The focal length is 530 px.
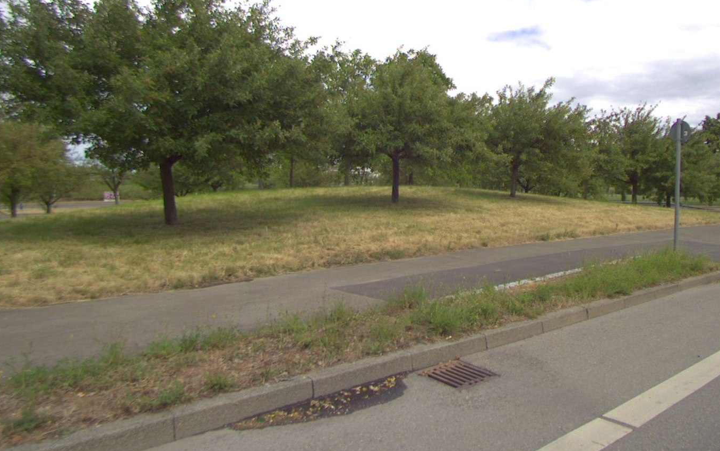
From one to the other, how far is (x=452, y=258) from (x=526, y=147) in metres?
12.9

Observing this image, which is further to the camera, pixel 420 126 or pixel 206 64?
pixel 420 126

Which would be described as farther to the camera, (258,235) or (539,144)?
(539,144)

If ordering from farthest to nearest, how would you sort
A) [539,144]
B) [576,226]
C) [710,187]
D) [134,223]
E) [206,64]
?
[710,187], [539,144], [576,226], [134,223], [206,64]

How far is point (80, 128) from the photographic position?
32.1 ft

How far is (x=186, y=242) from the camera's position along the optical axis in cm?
1058

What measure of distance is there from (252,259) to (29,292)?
130 inches

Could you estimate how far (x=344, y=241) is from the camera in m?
11.3

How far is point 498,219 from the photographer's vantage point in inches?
648

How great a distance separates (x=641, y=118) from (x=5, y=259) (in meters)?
35.6

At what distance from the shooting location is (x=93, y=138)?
34.9ft

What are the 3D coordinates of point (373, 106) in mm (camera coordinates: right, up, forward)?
(409, 3464, 15806)

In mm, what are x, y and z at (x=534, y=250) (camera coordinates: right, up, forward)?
(3914, -545, 11641)

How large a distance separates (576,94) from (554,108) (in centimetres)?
345

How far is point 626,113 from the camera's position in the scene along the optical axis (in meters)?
34.1

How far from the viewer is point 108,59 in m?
9.85

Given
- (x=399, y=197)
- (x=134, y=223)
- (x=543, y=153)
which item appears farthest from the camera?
(x=543, y=153)

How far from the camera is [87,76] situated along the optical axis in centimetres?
1012

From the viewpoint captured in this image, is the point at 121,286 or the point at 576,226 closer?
the point at 121,286

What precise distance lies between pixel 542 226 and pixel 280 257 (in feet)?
29.7

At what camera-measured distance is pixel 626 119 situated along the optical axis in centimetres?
3389

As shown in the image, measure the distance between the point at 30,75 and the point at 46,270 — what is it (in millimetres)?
4677

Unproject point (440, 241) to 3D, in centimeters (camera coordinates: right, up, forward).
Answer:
(184, -35, 1193)
